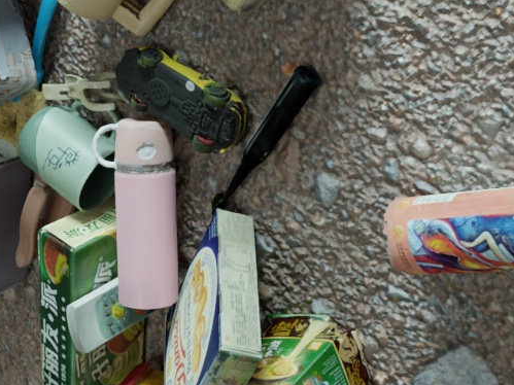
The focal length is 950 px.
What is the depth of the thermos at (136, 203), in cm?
100.6
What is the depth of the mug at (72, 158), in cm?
106.2
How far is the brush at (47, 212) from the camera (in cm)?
113.9
